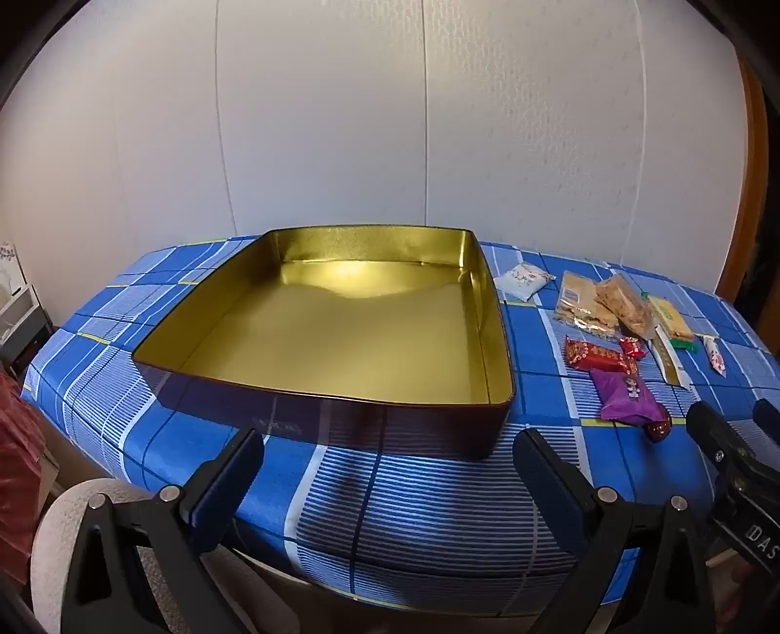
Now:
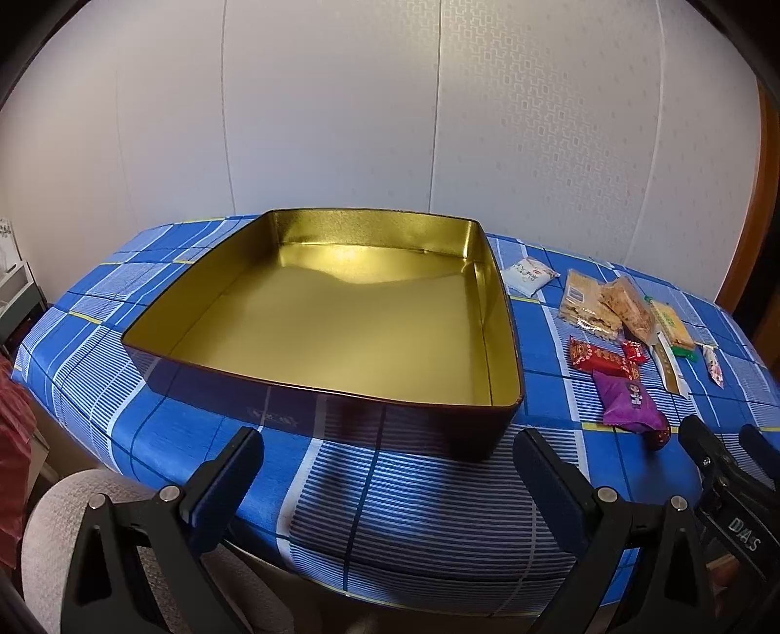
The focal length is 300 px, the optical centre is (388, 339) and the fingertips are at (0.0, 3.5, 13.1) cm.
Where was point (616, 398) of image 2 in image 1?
[613, 393]
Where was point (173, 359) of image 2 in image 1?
[184, 373]
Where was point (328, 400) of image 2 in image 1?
[332, 406]
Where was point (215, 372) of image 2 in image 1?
[224, 384]
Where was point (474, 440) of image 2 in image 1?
[472, 438]
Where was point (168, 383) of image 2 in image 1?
[178, 397]
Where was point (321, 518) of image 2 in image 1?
[326, 520]
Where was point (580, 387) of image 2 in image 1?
[578, 385]
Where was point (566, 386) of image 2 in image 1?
[564, 385]
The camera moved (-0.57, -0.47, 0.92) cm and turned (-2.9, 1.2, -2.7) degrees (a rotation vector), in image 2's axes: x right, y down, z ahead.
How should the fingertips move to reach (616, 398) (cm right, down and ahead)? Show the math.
Same point in image 1: (613, 393)
Lens distortion: too large to triangulate
Depth by eye ≈ 16.6 cm
Right of the camera ≈ 16.4 cm
Down from the camera ≈ 4.2 cm
From the fingertips = (right, down, depth) − fingertips = (16.4, 4.2, 16.6) − (0.0, 3.5, 13.1) = (16.4, 0.7, 3.5) cm
Is that point where the fingertips would close? no
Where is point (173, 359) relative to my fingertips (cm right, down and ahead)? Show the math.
Same point in image 1: (184, 373)
Lens distortion: too large to triangulate
Depth by eye ≈ 14.8 cm
Right of the camera ≈ -13.1 cm
Down from the camera ≈ 1.2 cm
From the fingertips = (right, down, depth) − fingertips = (-13.1, 1.2, 14.8) − (0.0, 3.5, 13.1) = (-13.1, -2.3, 1.7) cm
Is that point where the fingertips would close? no
